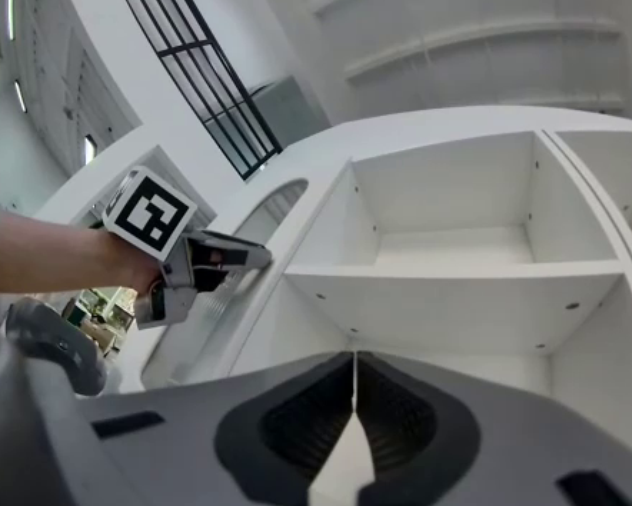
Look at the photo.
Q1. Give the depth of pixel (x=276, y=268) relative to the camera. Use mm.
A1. 303 millimeters

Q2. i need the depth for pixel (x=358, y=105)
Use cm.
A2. 370.7 centimeters

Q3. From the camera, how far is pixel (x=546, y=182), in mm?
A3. 217 millimeters

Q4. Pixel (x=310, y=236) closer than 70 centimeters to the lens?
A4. yes

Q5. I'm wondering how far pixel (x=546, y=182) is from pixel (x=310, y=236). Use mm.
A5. 412 millimeters

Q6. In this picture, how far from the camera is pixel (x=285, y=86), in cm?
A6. 293.6 centimeters

